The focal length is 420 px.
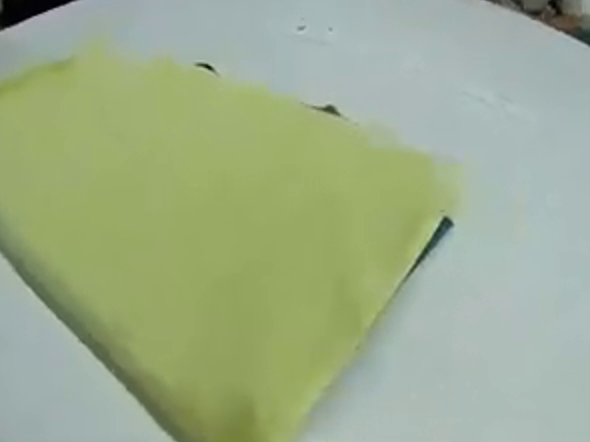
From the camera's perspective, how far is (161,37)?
1.435 feet

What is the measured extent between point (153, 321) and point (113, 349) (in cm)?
2.1

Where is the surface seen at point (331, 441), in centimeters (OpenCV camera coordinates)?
(1.5, 7.9, 13.9)

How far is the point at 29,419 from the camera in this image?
12.9 centimetres

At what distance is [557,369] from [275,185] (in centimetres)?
17.7

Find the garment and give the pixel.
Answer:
(197,215)

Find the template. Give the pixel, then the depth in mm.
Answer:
[429,249], 215 mm

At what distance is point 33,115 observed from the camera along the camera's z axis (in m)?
0.285

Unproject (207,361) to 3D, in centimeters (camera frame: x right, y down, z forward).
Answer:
(-3.3, 5.3, 15.3)

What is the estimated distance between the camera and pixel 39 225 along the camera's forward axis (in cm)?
20.3

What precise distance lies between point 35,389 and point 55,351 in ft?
0.065

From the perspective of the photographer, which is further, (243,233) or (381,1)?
(381,1)

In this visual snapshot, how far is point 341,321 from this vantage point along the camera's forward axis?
16.8cm

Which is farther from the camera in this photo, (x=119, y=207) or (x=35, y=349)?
(x=119, y=207)

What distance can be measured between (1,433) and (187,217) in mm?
137

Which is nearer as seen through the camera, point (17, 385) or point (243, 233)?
point (17, 385)

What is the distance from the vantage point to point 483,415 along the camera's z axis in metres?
0.149

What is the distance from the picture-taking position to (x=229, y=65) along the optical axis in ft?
1.220

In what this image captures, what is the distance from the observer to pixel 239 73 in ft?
1.171
